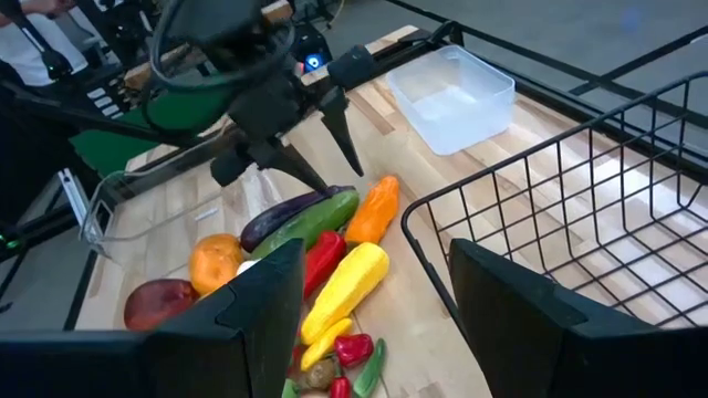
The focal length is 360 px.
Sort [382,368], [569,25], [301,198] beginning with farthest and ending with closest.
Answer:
[569,25]
[301,198]
[382,368]

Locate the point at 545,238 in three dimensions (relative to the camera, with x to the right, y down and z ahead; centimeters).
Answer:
(17.8, 3.9, 33.0)

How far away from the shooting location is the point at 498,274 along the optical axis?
0.083 meters

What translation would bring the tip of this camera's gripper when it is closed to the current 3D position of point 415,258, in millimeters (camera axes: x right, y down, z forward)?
(52, 43, 250)

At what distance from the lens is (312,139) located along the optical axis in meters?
0.557

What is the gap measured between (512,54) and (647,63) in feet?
2.006

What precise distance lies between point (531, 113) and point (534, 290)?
0.434m

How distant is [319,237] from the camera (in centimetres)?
40.6

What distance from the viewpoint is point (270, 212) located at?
17.02 inches

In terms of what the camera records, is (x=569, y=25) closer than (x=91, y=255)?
No

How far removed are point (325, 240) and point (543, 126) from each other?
0.948 ft

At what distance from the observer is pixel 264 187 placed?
1.682 feet

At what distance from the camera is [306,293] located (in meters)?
0.363

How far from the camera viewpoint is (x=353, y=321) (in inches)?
13.20

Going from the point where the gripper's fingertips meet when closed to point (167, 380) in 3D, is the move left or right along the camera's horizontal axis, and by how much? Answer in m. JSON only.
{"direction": "left", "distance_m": 0.030}

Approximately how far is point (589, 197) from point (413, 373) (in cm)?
23.4

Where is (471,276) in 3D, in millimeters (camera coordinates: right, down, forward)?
(31, 21, 95)

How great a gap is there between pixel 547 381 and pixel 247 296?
0.058 m

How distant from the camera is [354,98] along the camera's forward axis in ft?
1.964

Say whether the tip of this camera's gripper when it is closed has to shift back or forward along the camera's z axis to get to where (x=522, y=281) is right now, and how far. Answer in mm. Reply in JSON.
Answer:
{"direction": "back", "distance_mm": 31}

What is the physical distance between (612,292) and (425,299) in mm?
147

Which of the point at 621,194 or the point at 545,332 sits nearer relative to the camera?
the point at 545,332

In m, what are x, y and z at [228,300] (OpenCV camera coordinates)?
(-0.023, 0.020, 0.068)

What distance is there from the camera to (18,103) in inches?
22.28

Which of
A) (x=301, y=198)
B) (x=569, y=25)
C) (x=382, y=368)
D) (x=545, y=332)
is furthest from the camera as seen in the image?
(x=569, y=25)

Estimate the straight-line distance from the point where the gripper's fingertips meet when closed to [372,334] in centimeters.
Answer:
23.6

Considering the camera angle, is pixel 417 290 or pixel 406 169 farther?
pixel 406 169
